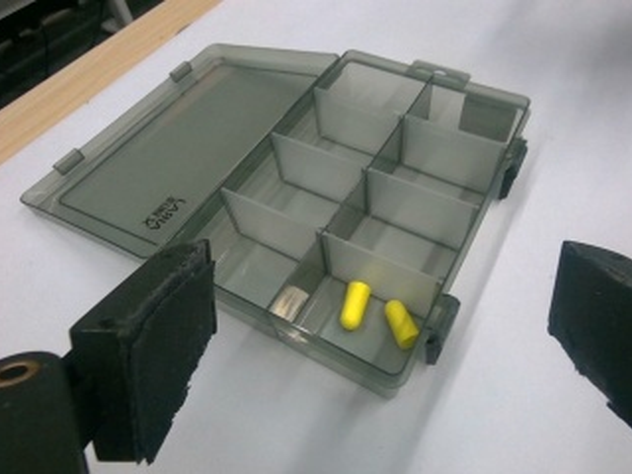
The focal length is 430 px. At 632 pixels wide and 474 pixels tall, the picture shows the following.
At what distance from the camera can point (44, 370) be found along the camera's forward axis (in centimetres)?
6.1

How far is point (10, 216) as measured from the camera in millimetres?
298

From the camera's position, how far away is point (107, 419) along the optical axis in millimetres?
67

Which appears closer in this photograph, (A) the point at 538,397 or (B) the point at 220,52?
(A) the point at 538,397

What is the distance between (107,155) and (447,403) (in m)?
0.277

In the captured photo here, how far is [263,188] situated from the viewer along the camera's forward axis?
0.937 feet

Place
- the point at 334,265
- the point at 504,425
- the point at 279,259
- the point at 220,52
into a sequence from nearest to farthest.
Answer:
the point at 504,425, the point at 334,265, the point at 279,259, the point at 220,52

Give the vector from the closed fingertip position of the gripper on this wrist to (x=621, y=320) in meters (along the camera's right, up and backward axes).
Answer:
(0.036, -0.007, 0.041)

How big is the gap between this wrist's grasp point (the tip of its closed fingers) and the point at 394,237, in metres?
0.145

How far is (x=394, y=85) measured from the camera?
299mm

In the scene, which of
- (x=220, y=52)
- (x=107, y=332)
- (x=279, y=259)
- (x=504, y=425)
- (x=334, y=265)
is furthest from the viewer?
(x=220, y=52)

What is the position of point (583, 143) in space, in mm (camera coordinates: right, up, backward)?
(188, 66, -288)

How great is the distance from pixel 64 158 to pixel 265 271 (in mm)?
173

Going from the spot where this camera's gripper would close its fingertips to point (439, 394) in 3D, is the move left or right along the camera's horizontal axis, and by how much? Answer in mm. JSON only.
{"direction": "right", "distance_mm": 42}

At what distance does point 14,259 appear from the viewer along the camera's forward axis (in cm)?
27.6

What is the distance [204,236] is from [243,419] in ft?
0.319

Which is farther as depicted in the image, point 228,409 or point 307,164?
point 307,164

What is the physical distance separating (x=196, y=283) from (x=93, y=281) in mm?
205

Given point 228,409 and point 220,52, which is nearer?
point 228,409

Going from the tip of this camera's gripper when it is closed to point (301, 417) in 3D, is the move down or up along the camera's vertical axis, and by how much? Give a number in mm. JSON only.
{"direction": "down", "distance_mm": 79}

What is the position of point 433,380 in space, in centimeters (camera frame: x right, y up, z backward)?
(5.8, -7.1, -20.8)

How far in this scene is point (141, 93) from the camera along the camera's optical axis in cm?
36.9

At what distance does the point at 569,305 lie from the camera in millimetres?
85

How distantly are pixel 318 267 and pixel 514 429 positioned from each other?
122mm

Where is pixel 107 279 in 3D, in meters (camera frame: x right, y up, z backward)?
(-0.122, -0.025, -0.261)

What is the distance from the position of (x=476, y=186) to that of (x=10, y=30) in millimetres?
2129

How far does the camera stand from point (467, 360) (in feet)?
0.693
